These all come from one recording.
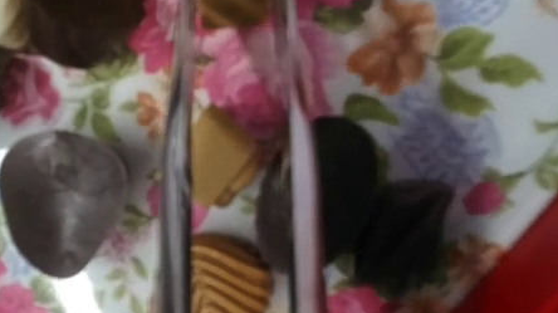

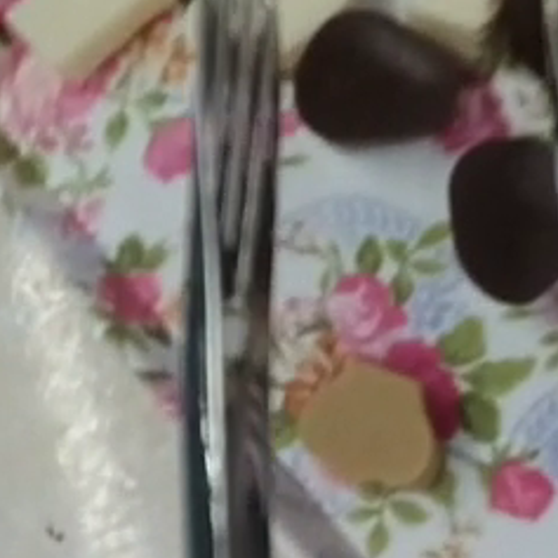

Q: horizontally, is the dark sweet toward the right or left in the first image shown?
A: Left.
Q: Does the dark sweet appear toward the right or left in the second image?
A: Right.
